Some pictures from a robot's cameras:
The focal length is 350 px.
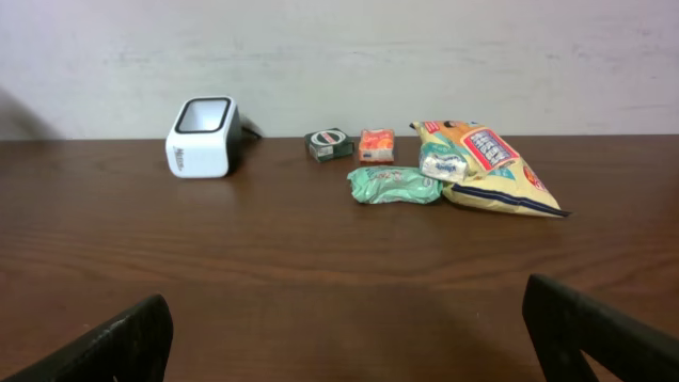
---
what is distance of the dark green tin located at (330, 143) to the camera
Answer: 52.1 centimetres
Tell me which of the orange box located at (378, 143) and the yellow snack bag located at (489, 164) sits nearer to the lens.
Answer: The yellow snack bag
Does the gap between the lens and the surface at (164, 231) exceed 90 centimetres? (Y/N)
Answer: N
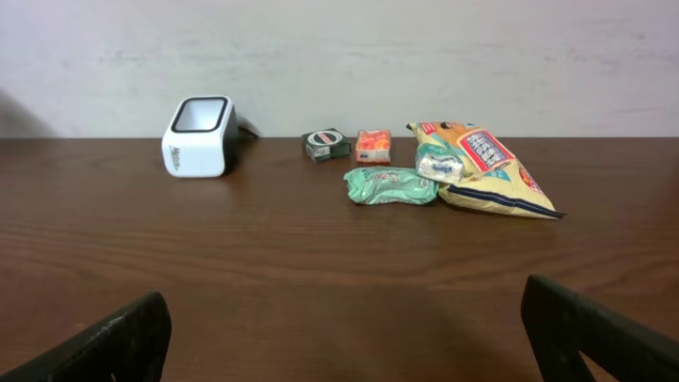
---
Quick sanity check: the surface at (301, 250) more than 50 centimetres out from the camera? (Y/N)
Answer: N
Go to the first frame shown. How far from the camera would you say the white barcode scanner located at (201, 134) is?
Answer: 47.4 centimetres
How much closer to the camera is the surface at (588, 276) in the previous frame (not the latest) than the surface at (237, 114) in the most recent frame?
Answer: 28.2 centimetres
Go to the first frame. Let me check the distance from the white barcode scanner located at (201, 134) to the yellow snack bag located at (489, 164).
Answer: 37.7 centimetres
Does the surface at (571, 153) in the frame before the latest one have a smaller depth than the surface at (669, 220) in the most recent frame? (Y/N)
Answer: N
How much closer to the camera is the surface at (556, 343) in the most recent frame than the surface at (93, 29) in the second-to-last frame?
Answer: 46.5 centimetres
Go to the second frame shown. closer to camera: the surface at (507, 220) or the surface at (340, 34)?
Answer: The surface at (507, 220)
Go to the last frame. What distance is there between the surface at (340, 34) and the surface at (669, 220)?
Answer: 47.6 centimetres
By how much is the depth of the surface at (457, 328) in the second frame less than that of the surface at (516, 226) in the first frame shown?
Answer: 10.5 centimetres
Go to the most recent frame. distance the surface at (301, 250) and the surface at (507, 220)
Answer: 23.7 centimetres
